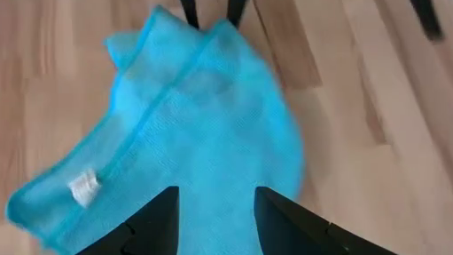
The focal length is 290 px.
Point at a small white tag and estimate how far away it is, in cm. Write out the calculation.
Location: (83, 185)
Endpoints: (73, 197), (97, 180)
Apparent span = sqrt((97 - 73)^2 + (197 - 180)^2) = 29 px
Real span: about 2.1 cm
Depth = focal length * real span / apparent span = 290 * 2.1 / 29 = 21.0 cm
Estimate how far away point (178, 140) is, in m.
0.23
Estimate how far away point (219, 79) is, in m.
0.24
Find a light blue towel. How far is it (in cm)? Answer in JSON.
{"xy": [196, 131], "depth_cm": 22.9}
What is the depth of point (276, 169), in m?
0.23
